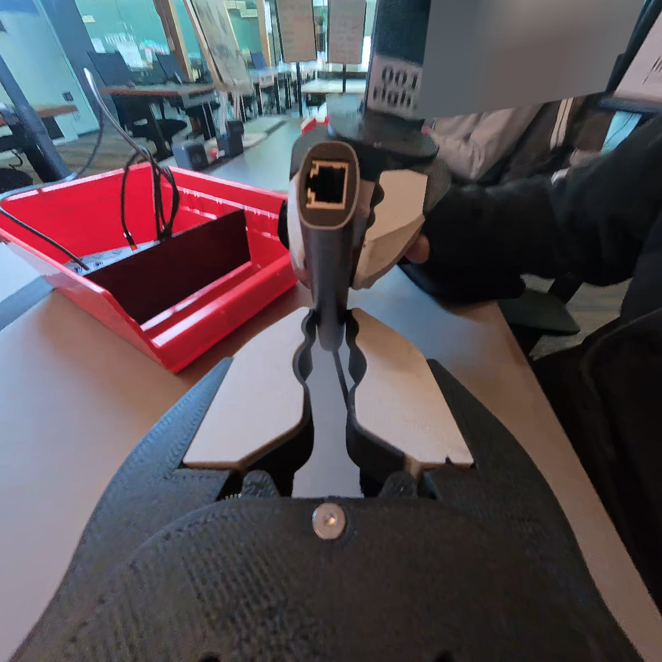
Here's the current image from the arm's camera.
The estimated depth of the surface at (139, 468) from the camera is 0.062 m.
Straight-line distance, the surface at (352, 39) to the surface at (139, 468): 2.714 m.
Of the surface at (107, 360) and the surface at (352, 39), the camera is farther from the surface at (352, 39).
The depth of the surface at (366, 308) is 0.335 m.
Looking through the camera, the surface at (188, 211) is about 0.417 m away.
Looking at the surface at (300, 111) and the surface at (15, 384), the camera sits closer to the surface at (15, 384).
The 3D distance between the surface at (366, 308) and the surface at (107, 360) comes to 0.278 m.
